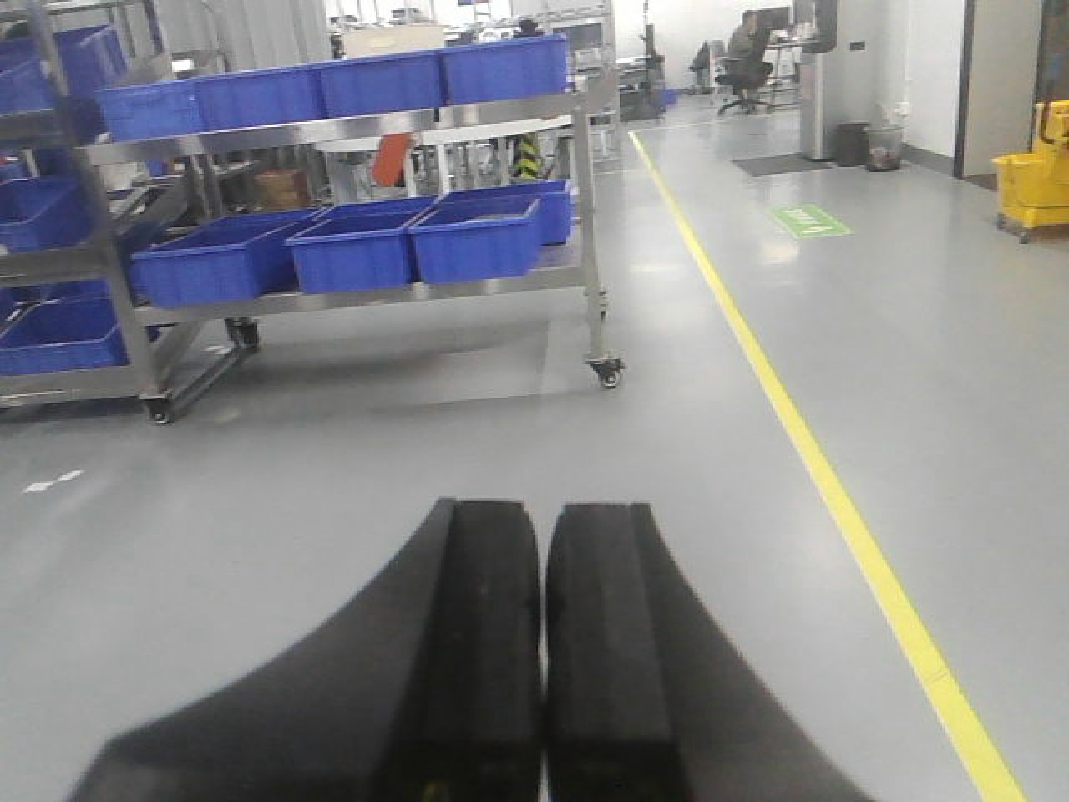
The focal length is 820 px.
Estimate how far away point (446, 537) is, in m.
0.10
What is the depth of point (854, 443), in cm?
201.6
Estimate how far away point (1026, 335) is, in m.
2.52
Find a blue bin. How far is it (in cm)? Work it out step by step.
Location: (521, 67)
Edge pixels: (444, 77), (567, 62)
Size in pixels = √((567 - 444)² + (77 - 62)²) = 124 px
True size ≈ 34.6 cm
Depth = focal length × true size / size in pixels = 820 × 34.6 / 124 = 228.8 cm
